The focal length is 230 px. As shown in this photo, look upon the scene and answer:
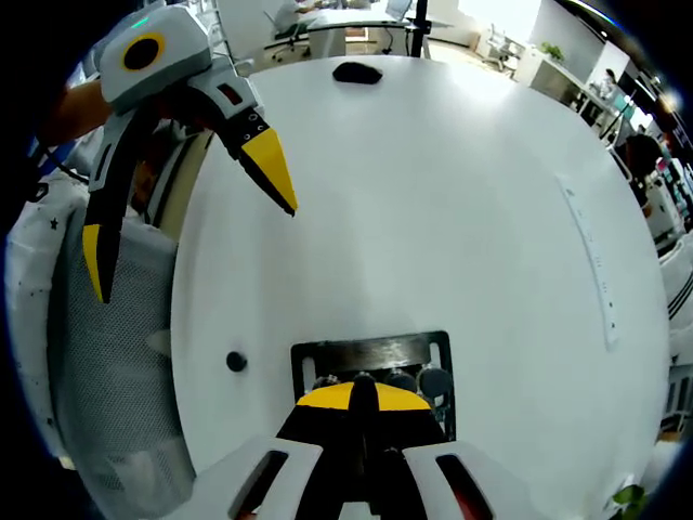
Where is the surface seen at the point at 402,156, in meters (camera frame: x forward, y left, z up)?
(0.254, -0.055, 0.150)

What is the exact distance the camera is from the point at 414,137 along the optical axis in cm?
26.7

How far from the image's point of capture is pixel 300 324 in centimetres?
19.7

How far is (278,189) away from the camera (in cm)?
11.0

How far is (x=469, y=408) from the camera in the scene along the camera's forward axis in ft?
0.56

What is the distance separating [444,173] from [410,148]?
56 millimetres

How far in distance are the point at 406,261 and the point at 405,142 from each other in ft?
0.56

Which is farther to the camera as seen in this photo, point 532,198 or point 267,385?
point 532,198

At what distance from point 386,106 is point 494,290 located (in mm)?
313

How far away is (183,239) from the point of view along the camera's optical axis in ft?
0.74

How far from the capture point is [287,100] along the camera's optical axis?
30.6cm

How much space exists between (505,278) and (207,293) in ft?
1.03

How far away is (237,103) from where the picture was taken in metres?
0.09

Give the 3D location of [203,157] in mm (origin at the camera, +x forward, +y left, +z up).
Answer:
(1231, 1132, 875)

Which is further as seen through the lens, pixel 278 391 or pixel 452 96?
pixel 452 96

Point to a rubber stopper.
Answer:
(363, 381)

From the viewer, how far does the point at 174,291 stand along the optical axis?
0.679ft

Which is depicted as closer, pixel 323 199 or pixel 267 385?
pixel 267 385
